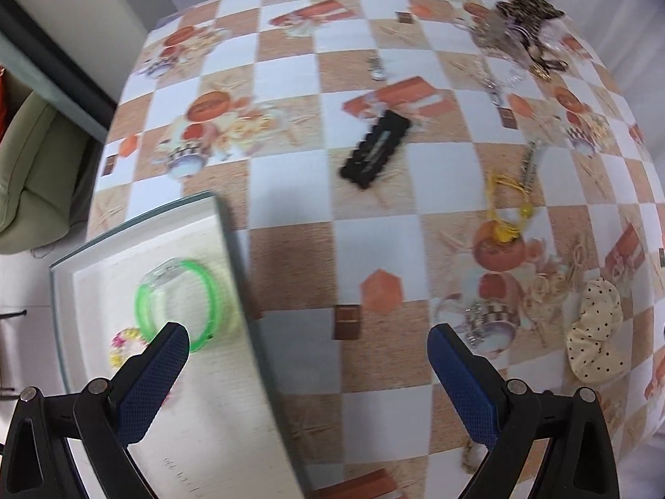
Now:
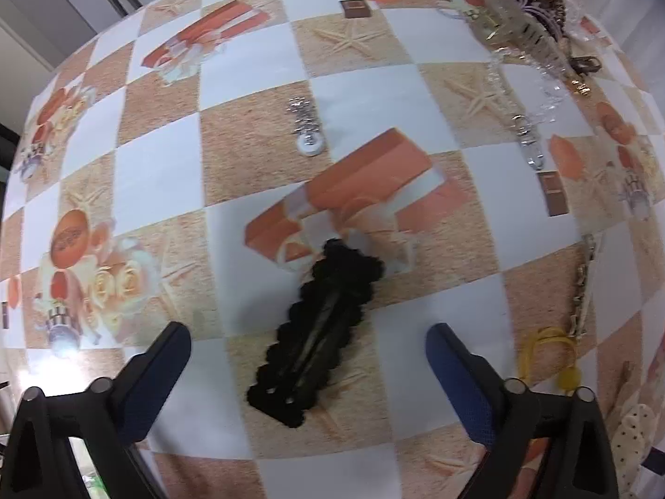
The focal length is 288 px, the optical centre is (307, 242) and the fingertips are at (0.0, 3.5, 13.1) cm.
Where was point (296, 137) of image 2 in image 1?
[370, 72]
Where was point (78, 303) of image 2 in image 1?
[213, 138]
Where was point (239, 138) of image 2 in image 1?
[339, 68]
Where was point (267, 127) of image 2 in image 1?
[355, 66]
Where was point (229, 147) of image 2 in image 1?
[334, 71]
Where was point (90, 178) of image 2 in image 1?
[233, 75]
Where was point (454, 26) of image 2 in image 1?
[461, 34]
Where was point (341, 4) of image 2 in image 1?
[396, 14]
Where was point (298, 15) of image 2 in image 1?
[372, 16]
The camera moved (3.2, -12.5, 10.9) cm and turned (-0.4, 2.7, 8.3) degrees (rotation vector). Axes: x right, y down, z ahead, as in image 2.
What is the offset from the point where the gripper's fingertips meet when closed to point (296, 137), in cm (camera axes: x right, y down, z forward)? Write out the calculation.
In image 1: (370, 72)
Lens distortion: too large to triangulate
Depth by eye: about 13.9 cm
Right of the camera: about -0.6 cm
Down from the camera: about -5.3 cm
From the fingertips = (right, down, depth) - fingertips = (-0.6, -5.3, 13.9) - (0.0, 3.5, 13.1) = (-0.6, -8.8, 0.8) cm
Is that point where the fingertips would close? no
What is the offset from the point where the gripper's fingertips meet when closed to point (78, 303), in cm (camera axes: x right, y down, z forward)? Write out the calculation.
In image 1: (213, 138)
Lens distortion: too large to triangulate
Depth by eye: about 13.9 cm
Right of the camera: about -14.7 cm
Down from the camera: about 3.9 cm
From the fingertips = (right, down, depth) - fingertips = (-14.7, 3.9, 13.9) - (0.0, 3.5, 13.1) = (-14.7, 0.4, 0.8) cm
Is that point where the fingertips would close? no
